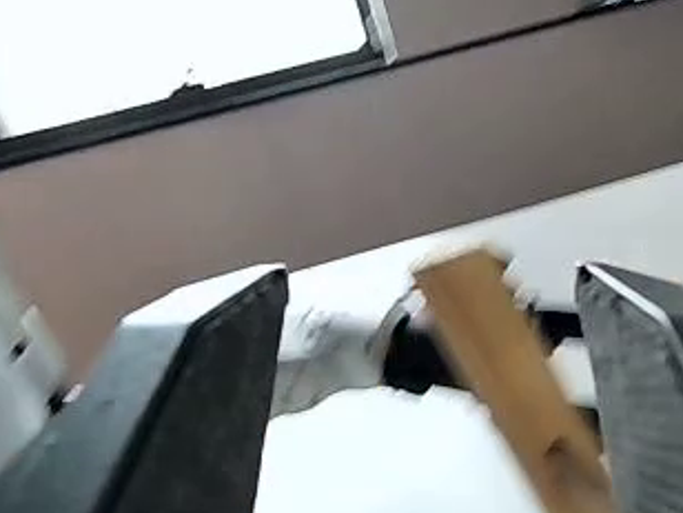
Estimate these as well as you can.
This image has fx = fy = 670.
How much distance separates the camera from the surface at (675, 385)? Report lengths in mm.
63 millimeters.
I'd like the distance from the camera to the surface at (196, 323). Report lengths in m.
0.078 meters.
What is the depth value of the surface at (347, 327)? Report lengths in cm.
40.2 centimeters.
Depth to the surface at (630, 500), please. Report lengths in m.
0.078 meters.
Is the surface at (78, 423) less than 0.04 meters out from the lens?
No.
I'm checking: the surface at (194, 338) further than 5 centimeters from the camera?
Yes.
